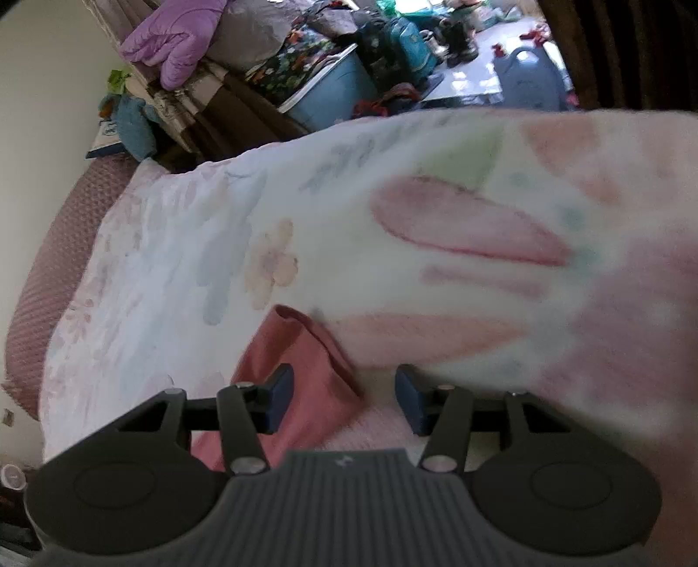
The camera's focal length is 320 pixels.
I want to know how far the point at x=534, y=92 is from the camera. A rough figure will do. Roughly 75 cm.
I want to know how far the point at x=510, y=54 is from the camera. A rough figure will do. Roughly 72 cm.
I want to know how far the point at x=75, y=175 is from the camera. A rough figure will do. Roughly 139 cm.
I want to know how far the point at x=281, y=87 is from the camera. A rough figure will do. Roughly 117 cm.
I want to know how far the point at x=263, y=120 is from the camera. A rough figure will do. Roughly 123 cm.
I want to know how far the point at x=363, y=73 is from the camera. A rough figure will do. Roughly 129 cm.
